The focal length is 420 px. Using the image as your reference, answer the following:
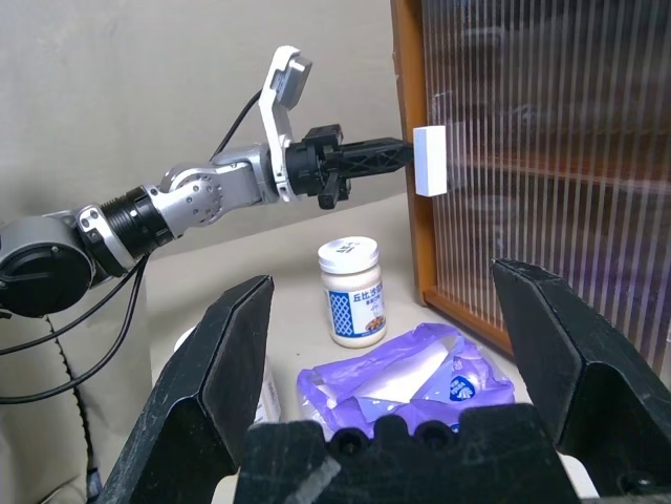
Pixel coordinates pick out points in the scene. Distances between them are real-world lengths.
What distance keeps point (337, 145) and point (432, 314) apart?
0.638 ft

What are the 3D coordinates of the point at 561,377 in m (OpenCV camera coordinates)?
(0.040, 0.022, 0.071)

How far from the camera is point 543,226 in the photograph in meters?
0.278

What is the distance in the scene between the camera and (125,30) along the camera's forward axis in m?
0.704

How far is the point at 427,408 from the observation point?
0.240 metres

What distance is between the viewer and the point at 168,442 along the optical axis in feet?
0.204

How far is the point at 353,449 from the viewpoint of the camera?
0.061 meters

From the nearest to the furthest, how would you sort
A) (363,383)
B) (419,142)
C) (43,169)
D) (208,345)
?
(208,345) → (363,383) → (419,142) → (43,169)

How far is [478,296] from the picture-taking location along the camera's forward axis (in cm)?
35.0

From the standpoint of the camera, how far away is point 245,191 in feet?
1.205

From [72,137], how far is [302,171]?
1.886 ft

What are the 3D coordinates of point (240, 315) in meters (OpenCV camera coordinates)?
(-0.019, 0.013, 0.086)

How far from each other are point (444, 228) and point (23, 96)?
0.718 meters

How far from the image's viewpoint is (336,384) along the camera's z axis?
0.872 feet

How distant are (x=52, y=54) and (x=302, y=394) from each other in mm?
730

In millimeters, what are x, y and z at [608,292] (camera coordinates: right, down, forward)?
(170, 25, 248)

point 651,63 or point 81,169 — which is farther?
point 81,169

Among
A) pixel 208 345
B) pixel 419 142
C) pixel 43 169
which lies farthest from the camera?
pixel 43 169

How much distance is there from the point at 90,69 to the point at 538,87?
2.404 feet

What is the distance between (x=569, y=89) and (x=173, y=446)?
274mm

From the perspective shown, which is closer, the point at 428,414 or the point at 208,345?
the point at 208,345

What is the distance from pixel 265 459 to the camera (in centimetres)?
5.8
